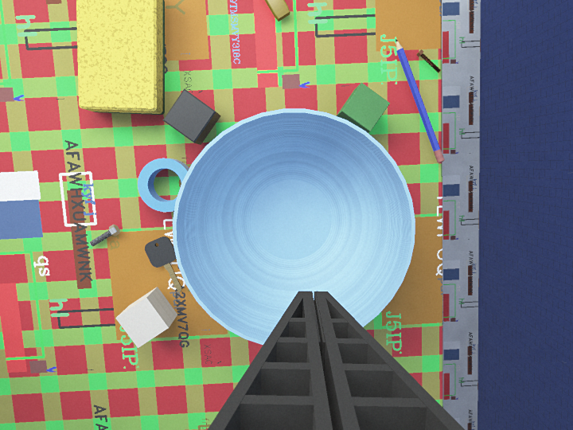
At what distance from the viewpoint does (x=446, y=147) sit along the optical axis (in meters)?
1.077

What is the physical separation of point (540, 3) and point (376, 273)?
74.9 cm

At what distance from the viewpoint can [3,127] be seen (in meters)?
0.405

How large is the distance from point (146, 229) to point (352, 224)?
0.673 feet

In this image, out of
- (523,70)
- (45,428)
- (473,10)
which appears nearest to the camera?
(45,428)

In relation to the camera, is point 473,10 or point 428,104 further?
point 473,10

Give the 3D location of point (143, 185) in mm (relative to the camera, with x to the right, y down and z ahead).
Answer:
(-135, -28, 395)

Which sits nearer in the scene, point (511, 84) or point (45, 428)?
point (45, 428)

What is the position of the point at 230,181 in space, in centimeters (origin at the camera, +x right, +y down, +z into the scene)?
(-5.3, -3.1, 39.3)

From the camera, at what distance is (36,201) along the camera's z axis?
0.414 meters

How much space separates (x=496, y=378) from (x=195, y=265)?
0.989 m

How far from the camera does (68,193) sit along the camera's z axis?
0.414 m

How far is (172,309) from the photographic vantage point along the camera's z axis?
42.6 cm

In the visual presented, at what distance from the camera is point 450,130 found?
1.072m

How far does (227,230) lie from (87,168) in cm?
15.1

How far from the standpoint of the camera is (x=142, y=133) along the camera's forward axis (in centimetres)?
40.8

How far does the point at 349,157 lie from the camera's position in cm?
37.8
